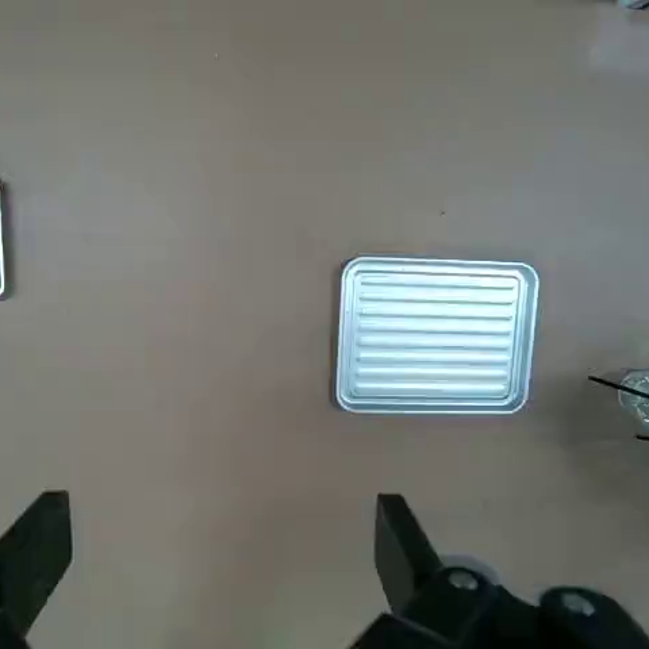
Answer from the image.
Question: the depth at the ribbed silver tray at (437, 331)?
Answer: 67.8 centimeters

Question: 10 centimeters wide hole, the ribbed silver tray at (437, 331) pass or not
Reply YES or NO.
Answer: NO

